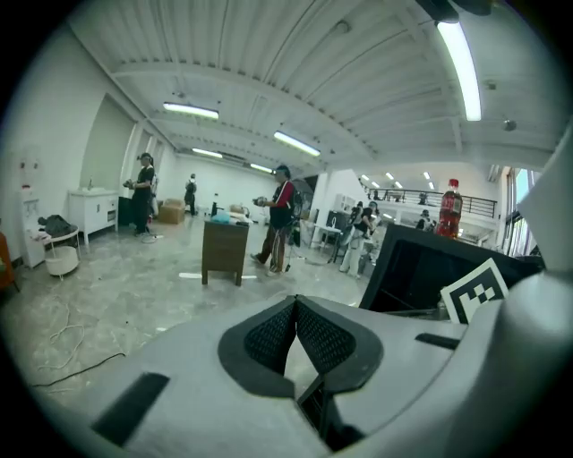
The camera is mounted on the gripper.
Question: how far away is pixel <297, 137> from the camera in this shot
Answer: 299.9 centimeters

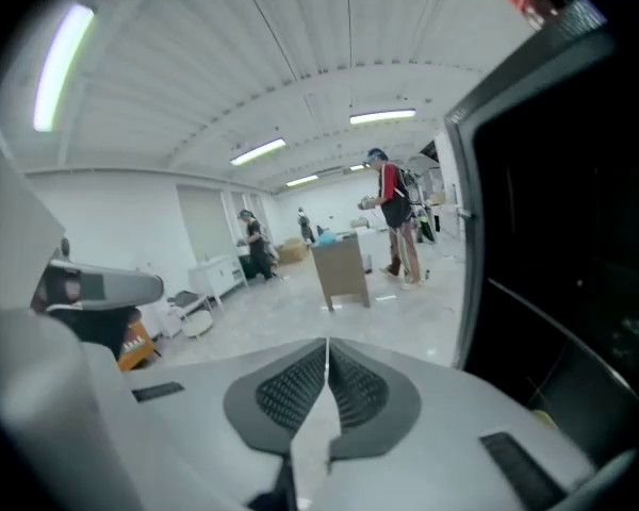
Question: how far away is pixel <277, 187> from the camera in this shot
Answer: 552.9 centimeters

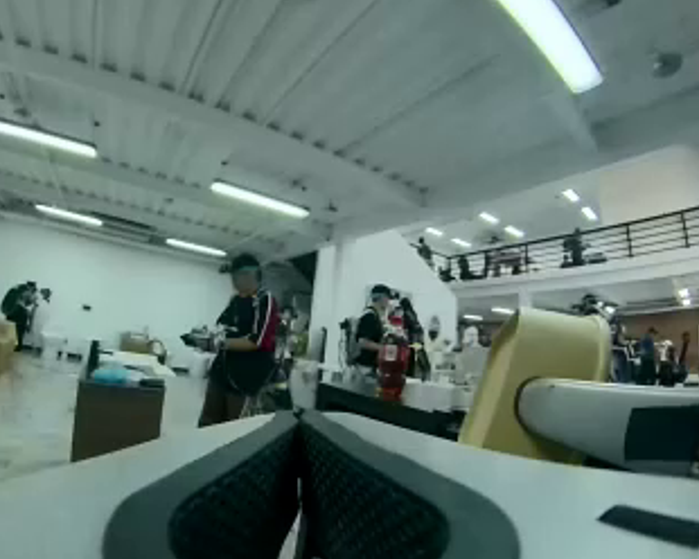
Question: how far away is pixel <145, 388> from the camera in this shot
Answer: 156.8 centimeters

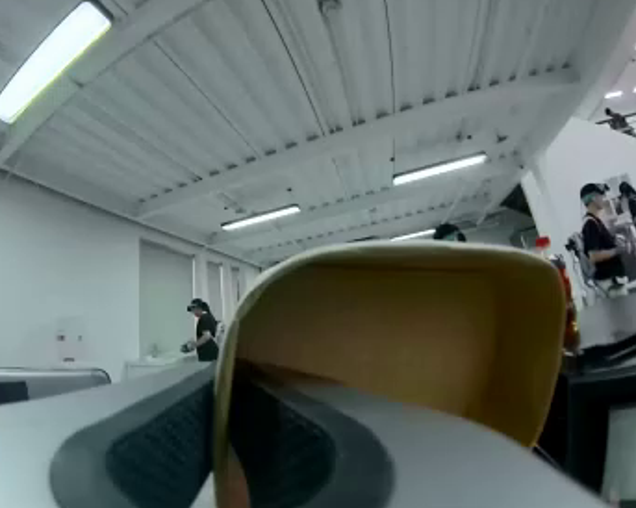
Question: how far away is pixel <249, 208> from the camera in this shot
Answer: 406.0 centimeters

